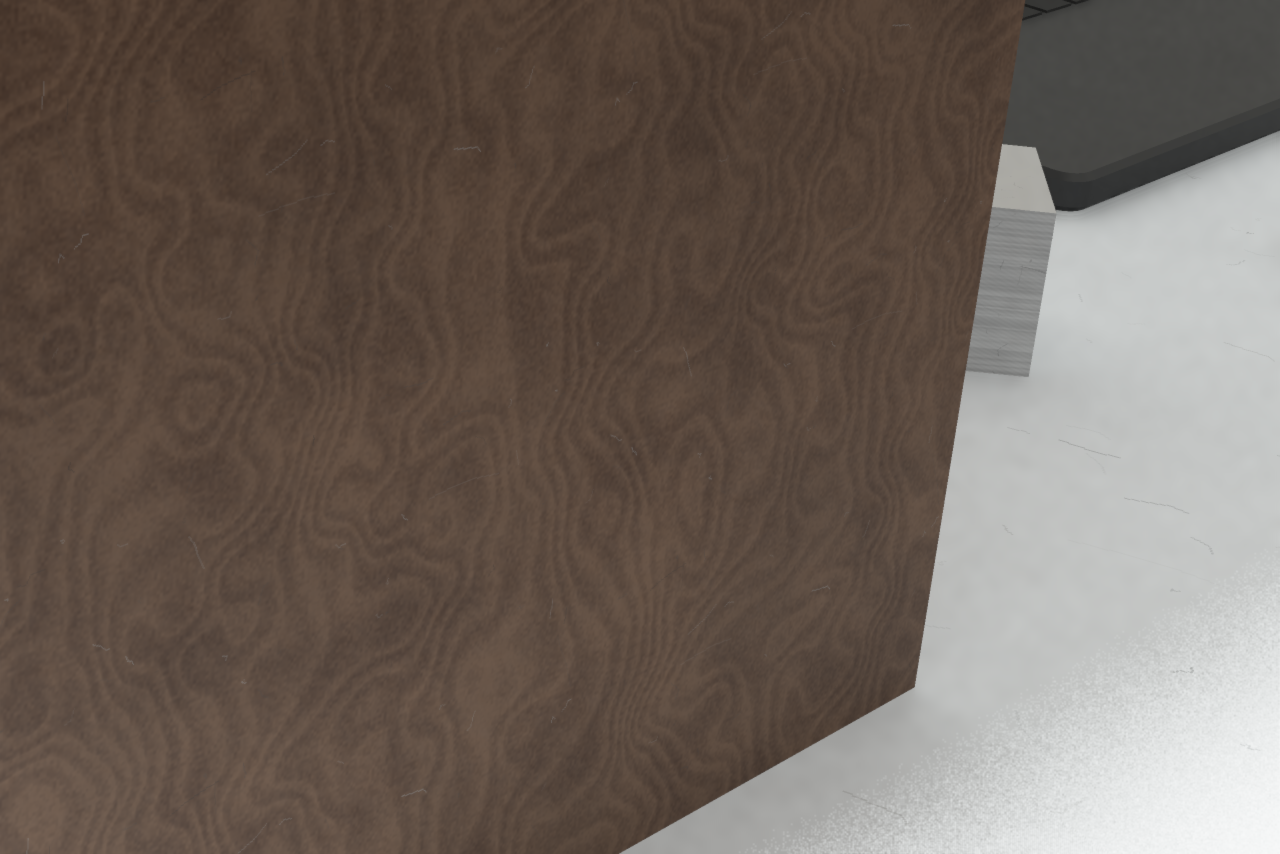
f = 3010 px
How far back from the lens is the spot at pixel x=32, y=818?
Approx. 0.422 meters.
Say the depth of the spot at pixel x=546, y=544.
Approx. 0.497 meters.
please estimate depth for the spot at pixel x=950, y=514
Approx. 0.693 meters.
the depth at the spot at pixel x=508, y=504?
Approx. 0.485 meters.
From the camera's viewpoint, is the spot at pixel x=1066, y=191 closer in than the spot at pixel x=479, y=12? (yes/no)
No.
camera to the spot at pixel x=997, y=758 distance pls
Approx. 0.594 meters.
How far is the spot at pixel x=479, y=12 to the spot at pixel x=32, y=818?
Approx. 0.132 meters.
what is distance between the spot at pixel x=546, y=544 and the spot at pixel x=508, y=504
Approx. 0.015 meters.
